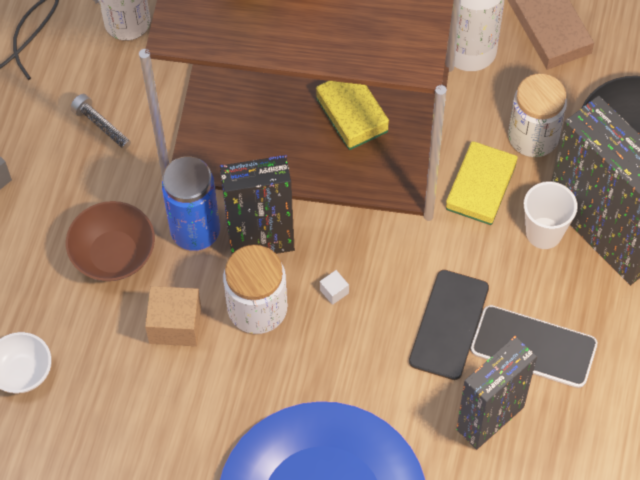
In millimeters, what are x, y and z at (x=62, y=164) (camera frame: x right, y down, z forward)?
(-353, -104, 2385)

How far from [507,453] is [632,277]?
29.1cm

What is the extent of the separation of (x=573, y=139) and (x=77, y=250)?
66.7 cm

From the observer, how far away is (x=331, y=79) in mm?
2072

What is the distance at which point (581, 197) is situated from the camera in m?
2.252

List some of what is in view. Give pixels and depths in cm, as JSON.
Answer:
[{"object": "bowl", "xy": [110, 241], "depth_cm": 232.5}, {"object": "phone", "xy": [449, 324], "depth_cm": 226.0}]

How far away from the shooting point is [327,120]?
2.400m

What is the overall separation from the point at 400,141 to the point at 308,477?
49.7 cm

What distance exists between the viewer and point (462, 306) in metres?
2.272

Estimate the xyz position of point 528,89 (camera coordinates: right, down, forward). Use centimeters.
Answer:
(27.6, -19.9, 229.9)

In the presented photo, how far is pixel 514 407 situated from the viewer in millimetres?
2172

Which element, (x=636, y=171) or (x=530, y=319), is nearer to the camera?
(x=636, y=171)

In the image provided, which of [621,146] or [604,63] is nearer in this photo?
[621,146]

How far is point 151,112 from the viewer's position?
7.199ft

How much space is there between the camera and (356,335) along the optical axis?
7.426 ft

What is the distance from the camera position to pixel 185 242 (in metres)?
2.298

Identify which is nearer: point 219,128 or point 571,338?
point 571,338

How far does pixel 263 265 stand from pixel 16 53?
0.542 meters
